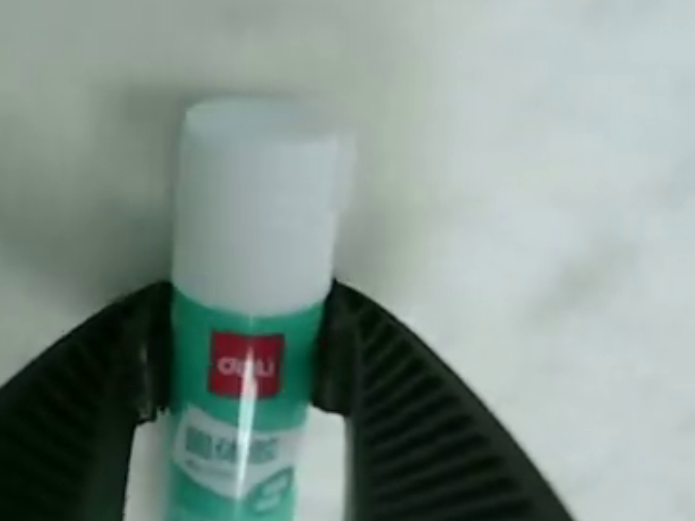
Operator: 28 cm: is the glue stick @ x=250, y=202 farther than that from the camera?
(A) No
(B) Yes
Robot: (A)
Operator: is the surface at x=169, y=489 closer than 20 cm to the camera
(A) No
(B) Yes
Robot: (B)
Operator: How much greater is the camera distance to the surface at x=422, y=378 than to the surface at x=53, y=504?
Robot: 2.2 cm.
